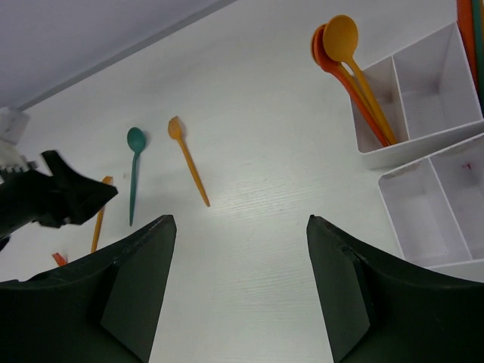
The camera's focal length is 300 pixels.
To line the gripper up with the teal spoon near <137, 139>, it needs to move 0.185m to the left.
Measured from the fingertips, the orange spoon near <335, 68> is 0.239m away.
To line up with the organizer near <422, 85>, the gripper must shift right.
The along-axis distance from the fingertips to the teal spoon near <137, 139> works out to 0.320m.
In the pointing direction, the distance still to close between the jaws and the organizer near <422, 85> is 0.232m.
